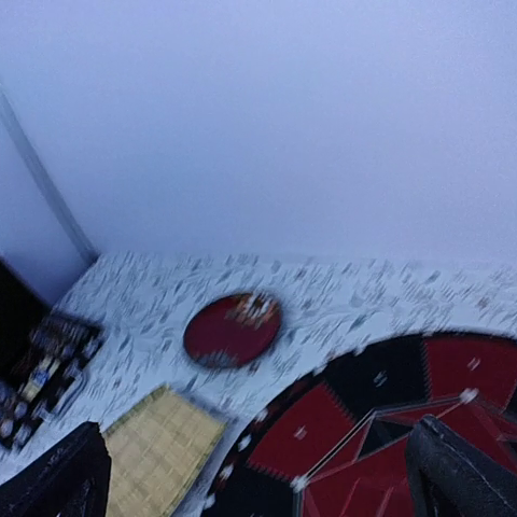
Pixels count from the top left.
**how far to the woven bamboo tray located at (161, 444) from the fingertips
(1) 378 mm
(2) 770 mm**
1

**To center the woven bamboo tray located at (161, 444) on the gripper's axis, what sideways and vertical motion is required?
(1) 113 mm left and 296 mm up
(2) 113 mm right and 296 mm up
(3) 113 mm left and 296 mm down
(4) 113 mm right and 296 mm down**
3

